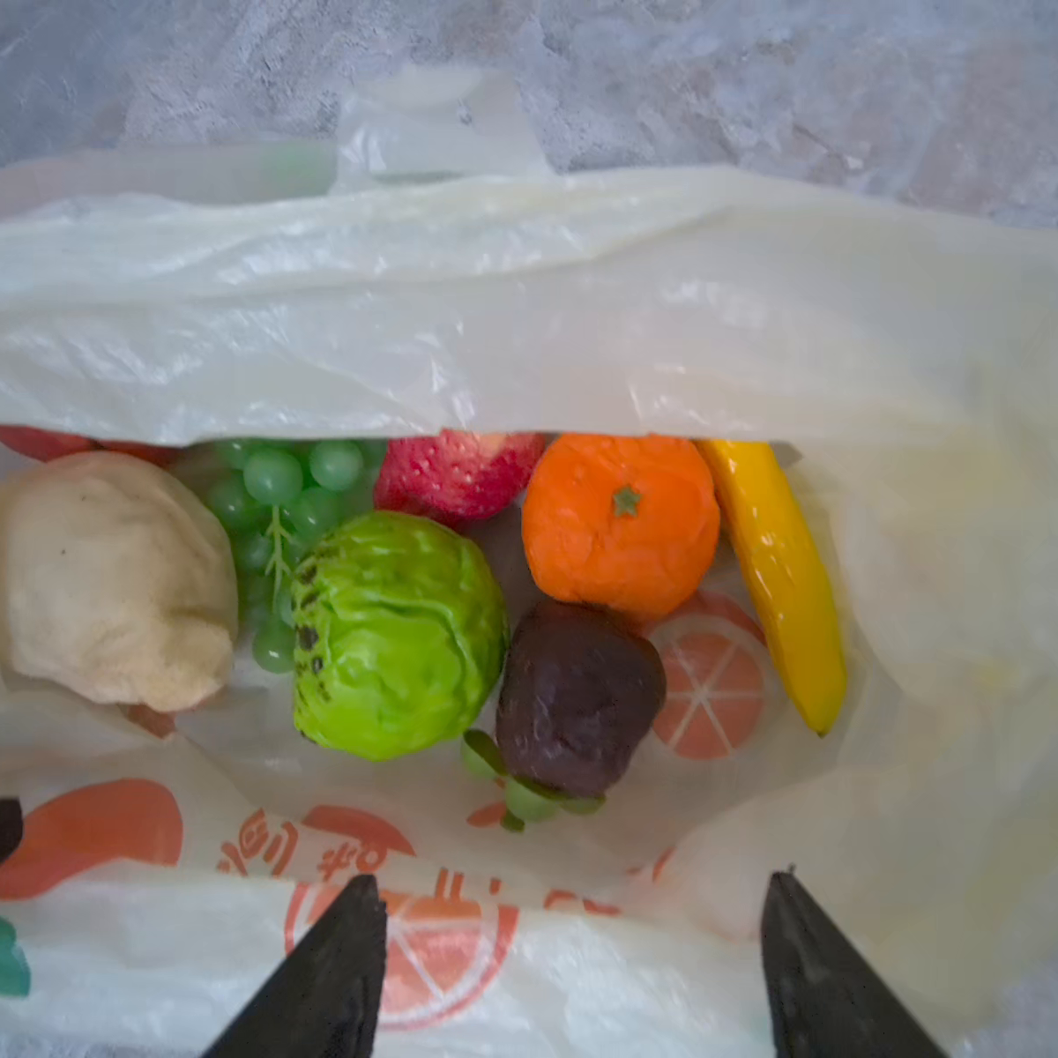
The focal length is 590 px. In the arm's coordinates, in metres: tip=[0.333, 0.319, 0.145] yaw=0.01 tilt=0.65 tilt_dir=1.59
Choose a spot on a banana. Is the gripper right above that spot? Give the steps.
Banana: at (771, 538)
Where the gripper would land: (564, 798)
Error right in the picture ≈ 0.070 m
Error up in the picture ≈ 0.077 m
Picture right, in the arm's axes = (cos(yaw), sin(yaw)) = (cos(0.01), sin(0.01)) = (1.000, 0.010)
Picture up, in the arm's axes = (-sin(yaw), cos(yaw)) = (-0.010, 1.000)
Move = error right × picture right + error up × picture up = 0.070 × (1.000, 0.010) + 0.077 × (-0.010, 1.000) = (0.069, 0.078) m
Target = tip + move = (0.333, 0.319) + (0.069, 0.078) = (0.402, 0.397) m
Distance to move = √(0.069² + 0.078²) = 0.104 m
Lined up (within 0.02 m)? 0.104 ≥ 0.02, so no
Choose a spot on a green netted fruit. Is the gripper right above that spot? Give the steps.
Green netted fruit: at (400, 614)
Where the gripper would land: (564, 798)
Error right in the picture ≈ -0.045 m
Error up in the picture ≈ 0.050 m
Picture right, in the arm's axes = (cos(yaw), sin(yaw)) = (cos(0.01), sin(0.01)) = (1.000, 0.010)
Picture up, in the arm's axes = (-sin(yaw), cos(yaw)) = (-0.010, 1.000)
Move = error right × picture right + error up × picture up = -0.045 × (1.000, 0.010) + 0.050 × (-0.010, 1.000) = (-0.045, 0.050) m
Target = tip + move = (0.333, 0.319) + (-0.045, 0.050) = (0.288, 0.369) m
Distance to move = √((-0.045)² + 0.050²) = 0.067 m
Lined up (within 0.02 m)? 0.067 ≥ 0.02, so no
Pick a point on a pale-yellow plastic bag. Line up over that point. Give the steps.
Pale-yellow plastic bag: at (495, 280)
Where the gripper would land: (564, 798)
Error right in the picture ≈ -0.014 m
Error up in the picture ≈ 0.109 m
Picture right, in the arm's axes = (cos(yaw), sin(yaw)) = (cos(0.01), sin(0.01)) = (1.000, 0.010)
Picture up, in the arm's axes = (-sin(yaw), cos(yaw)) = (-0.010, 1.000)
Move = error right × picture right + error up × picture up = -0.014 × (1.000, 0.010) + 0.109 × (-0.010, 1.000) = (-0.015, 0.109) m
Target = tip + move = (0.333, 0.319) + (-0.015, 0.109) = (0.318, 0.428) m
Distance to move = √((-0.015)² + 0.109²) = 0.110 m
Already lined up (within 0.02 m)? 0.110 ≥ 0.02, so no
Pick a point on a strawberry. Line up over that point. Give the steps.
Strawberry: at (453, 479)
Where the gripper would land: (564, 798)
Error right in the picture ≈ -0.037 m
Error up in the picture ≈ 0.096 m
Picture right, in the arm's axes = (cos(yaw), sin(yaw)) = (cos(0.01), sin(0.01)) = (1.000, 0.010)
Picture up, in the arm's axes = (-sin(yaw), cos(yaw)) = (-0.010, 1.000)
Move = error right × picture right + error up × picture up = -0.037 × (1.000, 0.010) + 0.096 × (-0.010, 1.000) = (-0.038, 0.096) m
Target = tip + move = (0.333, 0.319) + (-0.038, 0.096) = (0.295, 0.415) m
Distance to move = √((-0.038)² + 0.096²) = 0.103 m
Already lined up (within 0.02 m)? 0.103 ≥ 0.02, so no
